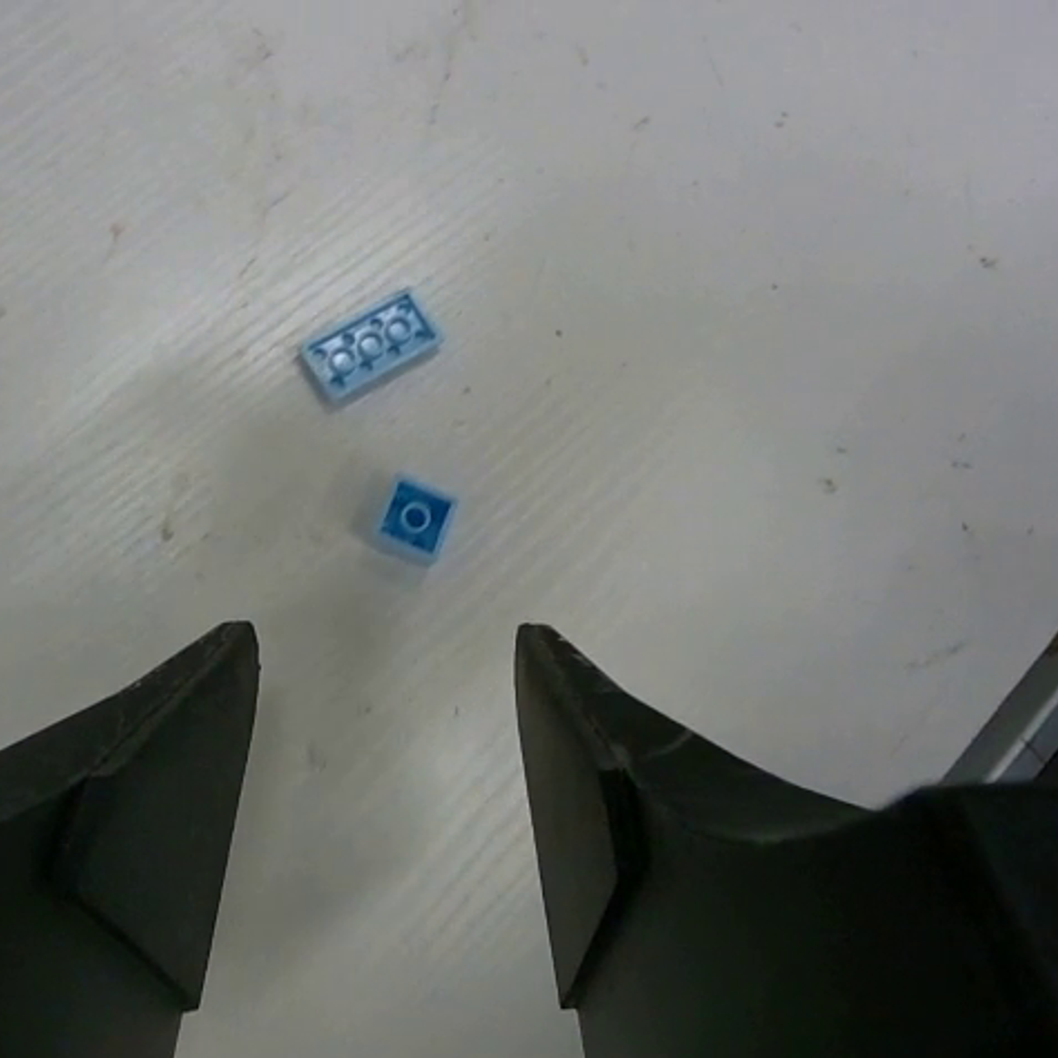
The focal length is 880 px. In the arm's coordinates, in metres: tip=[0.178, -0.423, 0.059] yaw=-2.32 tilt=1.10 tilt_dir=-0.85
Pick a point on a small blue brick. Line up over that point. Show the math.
Small blue brick: pixel (414, 525)
Going straight down, the gripper lands at: (365, 664)
Gap right in the image: about 0.010 m
Gap up in the image: about 0.031 m
Image right, in the arm's axes = (cos(yaw), sin(yaw)) = (cos(-2.32), sin(-2.32)) = (-0.681, -0.732)
Image up, in the arm's axes = (-sin(yaw), cos(yaw)) = (0.732, -0.681)
Move = gap right * image right + gap up * image up = 0.010 * (-0.681, -0.732) + 0.031 * (0.732, -0.681) = (0.016, -0.028) m
New position = tip + move = (0.178, -0.423) + (0.016, -0.028) = (0.194, -0.451) m
Distance to move = sqrt(0.016^2 + (-0.028)^2) = 0.032 m
Lined up before the move (within 0.02 m)? 0.032 >= 0.02, so no
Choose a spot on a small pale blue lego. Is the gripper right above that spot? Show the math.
Small pale blue lego: pixel (385, 340)
Going straight down, the gripper lands at: (365, 664)
Gap right in the image: about 0.003 m
Gap up in the image: about 0.076 m
Image right, in the arm's axes = (cos(yaw), sin(yaw)) = (cos(-2.32), sin(-2.32)) = (-0.681, -0.732)
Image up, in the arm's axes = (-sin(yaw), cos(yaw)) = (0.732, -0.681)
Move = gap right * image right + gap up * image up = 0.003 * (-0.681, -0.732) + 0.076 * (0.732, -0.681) = (0.054, -0.054) m
New position = tip + move = (0.178, -0.423) + (0.054, -0.054) = (0.232, -0.477) m
Distance to move = sqrt(0.054^2 + (-0.054)^2) = 0.076 m
Lined up (within 0.02 m)? 0.076 >= 0.02, so no
